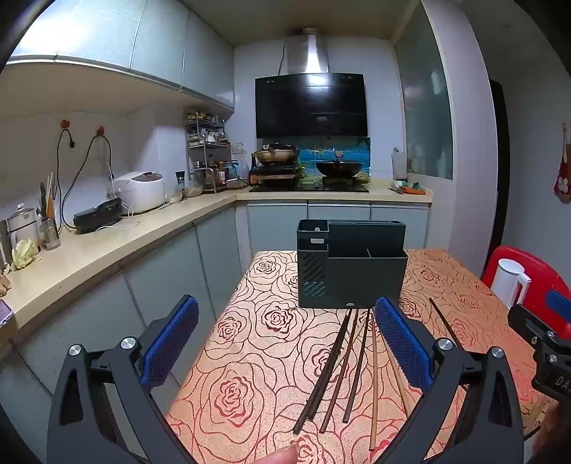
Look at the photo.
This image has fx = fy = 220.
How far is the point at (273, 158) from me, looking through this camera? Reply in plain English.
Looking through the camera, the point at (273, 158) is about 138.4 cm away.
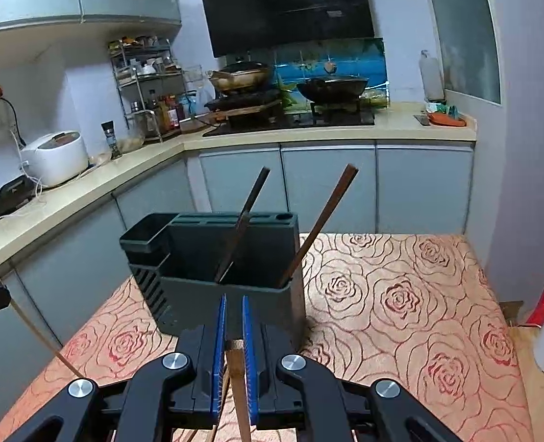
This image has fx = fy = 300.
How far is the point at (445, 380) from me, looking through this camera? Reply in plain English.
Looking through the camera, the point at (445, 380) is about 27.5 cm away.
